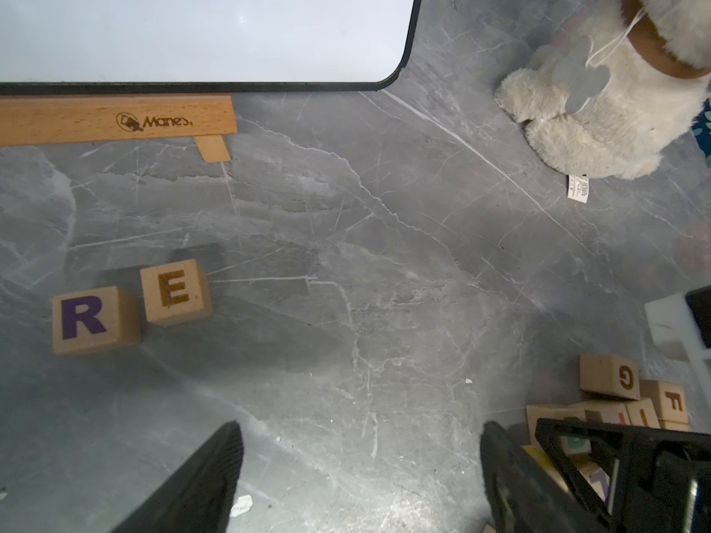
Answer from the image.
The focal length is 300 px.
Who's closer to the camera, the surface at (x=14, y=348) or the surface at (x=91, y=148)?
the surface at (x=14, y=348)
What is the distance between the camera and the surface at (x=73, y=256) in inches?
7.7 inches
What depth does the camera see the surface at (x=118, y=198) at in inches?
8.3 inches
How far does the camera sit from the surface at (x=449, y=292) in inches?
10.0 inches
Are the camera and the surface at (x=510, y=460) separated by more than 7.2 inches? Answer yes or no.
no
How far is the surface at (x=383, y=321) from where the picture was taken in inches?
9.2 inches
